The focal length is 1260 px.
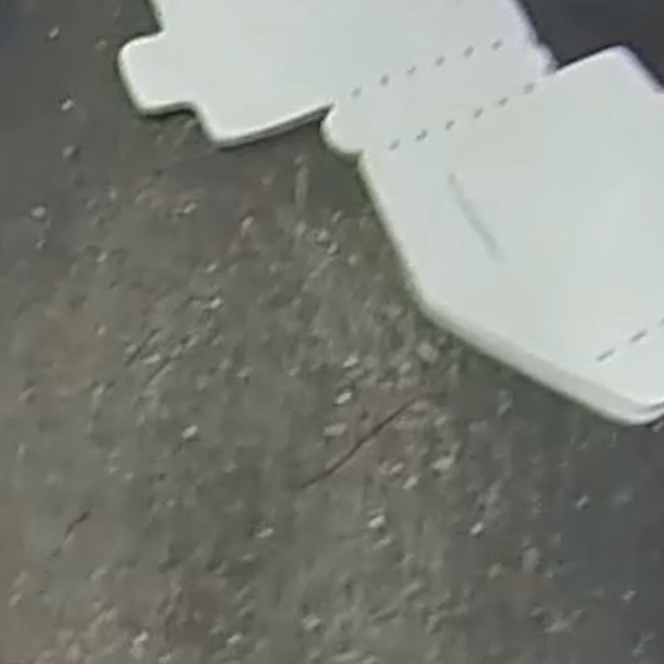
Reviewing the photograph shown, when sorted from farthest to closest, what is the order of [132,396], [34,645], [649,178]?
1. [649,178]
2. [132,396]
3. [34,645]

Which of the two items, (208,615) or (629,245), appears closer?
(208,615)

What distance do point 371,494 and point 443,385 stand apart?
0.166 ft

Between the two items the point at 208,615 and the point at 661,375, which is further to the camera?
the point at 661,375

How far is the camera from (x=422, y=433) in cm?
45.7

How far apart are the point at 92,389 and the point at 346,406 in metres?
0.09

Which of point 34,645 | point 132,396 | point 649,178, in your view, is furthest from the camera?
point 649,178

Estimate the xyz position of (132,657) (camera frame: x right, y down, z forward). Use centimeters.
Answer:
(-6.6, 10.7, 41.3)

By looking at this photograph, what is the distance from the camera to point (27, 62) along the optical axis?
52.0cm

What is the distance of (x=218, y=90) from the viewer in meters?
0.50

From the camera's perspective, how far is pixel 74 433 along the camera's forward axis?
0.45m

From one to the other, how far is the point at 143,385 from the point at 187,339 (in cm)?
2.4

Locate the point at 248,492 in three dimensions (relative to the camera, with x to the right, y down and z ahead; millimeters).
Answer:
(-30, 56, 442)

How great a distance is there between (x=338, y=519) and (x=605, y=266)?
141mm

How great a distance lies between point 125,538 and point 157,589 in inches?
0.83

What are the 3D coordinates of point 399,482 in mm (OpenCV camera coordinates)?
(23, 53, 447)

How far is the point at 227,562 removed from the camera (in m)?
0.43

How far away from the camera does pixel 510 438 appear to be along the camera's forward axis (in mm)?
458

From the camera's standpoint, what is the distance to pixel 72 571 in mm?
422

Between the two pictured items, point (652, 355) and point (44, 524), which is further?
point (652, 355)

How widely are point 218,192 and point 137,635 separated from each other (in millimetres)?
173

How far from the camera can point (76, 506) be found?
0.43 metres

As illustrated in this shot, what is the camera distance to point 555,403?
1.529 feet
